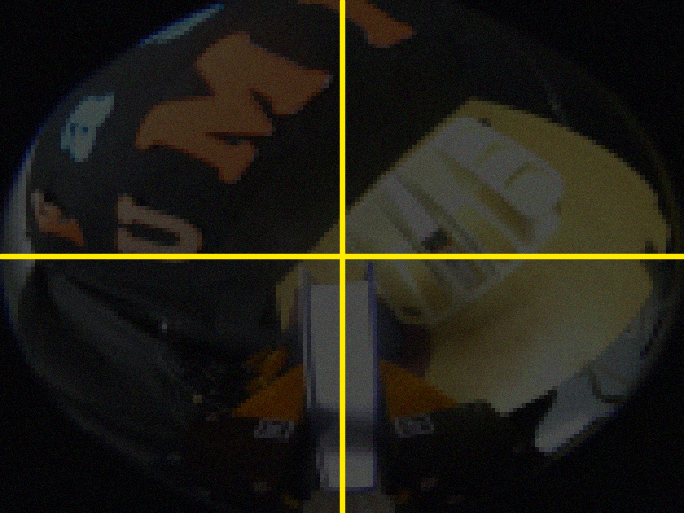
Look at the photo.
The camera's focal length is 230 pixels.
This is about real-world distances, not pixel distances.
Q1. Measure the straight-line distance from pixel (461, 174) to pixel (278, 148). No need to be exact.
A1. 40 centimeters

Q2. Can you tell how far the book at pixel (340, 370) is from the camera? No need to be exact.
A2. 9 centimeters

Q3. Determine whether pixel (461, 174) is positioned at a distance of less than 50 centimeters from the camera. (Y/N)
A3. Y

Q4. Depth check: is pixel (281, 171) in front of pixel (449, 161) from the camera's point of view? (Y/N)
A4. N

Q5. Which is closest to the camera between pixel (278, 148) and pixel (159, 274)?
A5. Pixel (278, 148)

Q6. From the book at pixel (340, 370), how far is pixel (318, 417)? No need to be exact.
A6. 3 centimeters

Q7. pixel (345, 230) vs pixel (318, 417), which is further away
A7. Pixel (345, 230)

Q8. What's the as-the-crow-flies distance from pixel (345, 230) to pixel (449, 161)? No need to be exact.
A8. 26 centimeters

